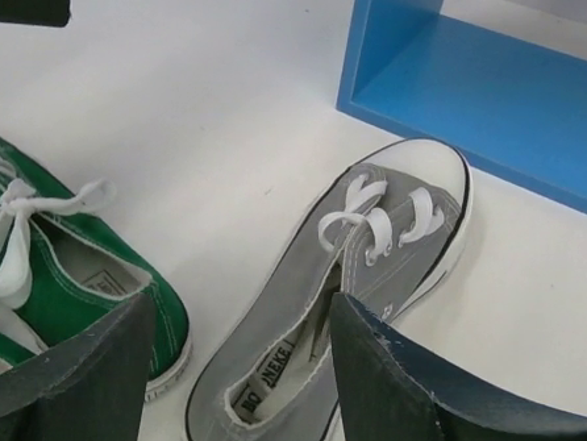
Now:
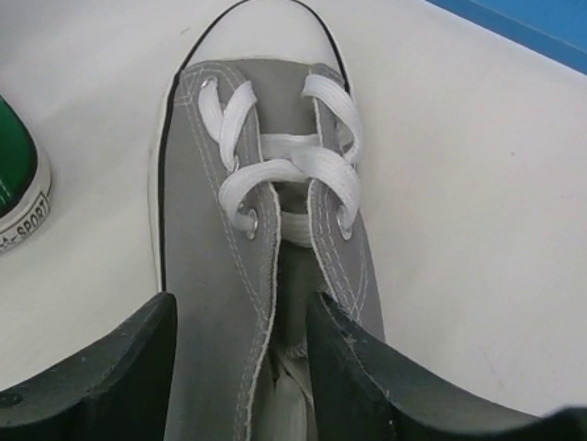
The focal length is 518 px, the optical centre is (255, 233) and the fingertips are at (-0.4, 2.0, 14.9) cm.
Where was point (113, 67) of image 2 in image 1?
[216, 225]
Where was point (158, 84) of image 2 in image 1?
[255, 239]
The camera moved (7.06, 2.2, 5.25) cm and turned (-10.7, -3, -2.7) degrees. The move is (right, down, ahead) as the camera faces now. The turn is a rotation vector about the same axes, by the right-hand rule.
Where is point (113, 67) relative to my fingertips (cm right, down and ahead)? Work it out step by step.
Same point in image 1: (216, 225)
Lens distortion: small
Corrected for the turn = (216, 225) rotated by (10.7, 3, 2.7) degrees = (245, 126)
Disparity in x = 245 − 113 = 132 px
Pixels from centre = 245 − 255 = -10 px
Depth = (focal length × move right − pixels from centre × move ahead) / disparity = (518 × 7.06 − (-10) × 5.25) / 132 = (3657.08 − (-52.5)) / 132 = 3709.58 / 132 = 28.1 cm
Right of the camera = (x − centre x) × depth / focal length = (113 − 255) × 28.1 / 518 = -7.7 cm
Down from the camera = (y − centre y) × depth / focal length = (67 − 233) × 28.1 / 518 = -9.0 cm
From the fingertips = (right, down, depth) − fingertips = (-7.7, -9.0, 28.1) − (-0.4, 2.0, 14.9) = (-7.3, -11.0, 13.2) cm
Between the fingers? no
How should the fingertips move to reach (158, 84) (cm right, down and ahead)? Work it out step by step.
Same point in image 1: (255, 239)
Lens distortion: small
Corrected for the turn = (255, 239) rotated by (10.7, 3, 2.7) degrees = (284, 142)
Disparity in x = 284 − 158 = 126 px
Pixels from centre = 284 − 255 = 29 px
Depth = (focal length × move right − pixels from centre × move ahead) / disparity = (518 × 7.06 − 29 × 5.25) / 126 = (3657.08 − 152.25) / 126 = 3504.83 / 126 = 27.8 cm
Right of the camera = (x − centre x) × depth / focal length = (158 − 255) × 27.8 / 518 = -5.2 cm
Down from the camera = (y − centre y) × depth / focal length = (84 − 233) × 27.8 / 518 = -8.0 cm
From the fingertips = (right, down, depth) − fingertips = (-5.2, -8.0, 27.8) − (-0.4, 2.0, 14.9) = (-4.8, -10.0, 12.9) cm
Between the fingers? no
